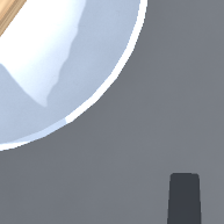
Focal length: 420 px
The depth of the spot at (125, 118) is 24.0 centimeters.
Measured point to point, the spot at (195, 99) and the bowl at (44, 40) are 8.9 centimeters apart.
The 3D distance between the spot at (125, 118) and the spot at (181, 24) comes to 6.2 centimeters.
The bowl at (44, 40) lies at roughly 22.3 centimeters from the camera.
From the lens, the spot at (161, 173) is about 24.8 centimeters away.
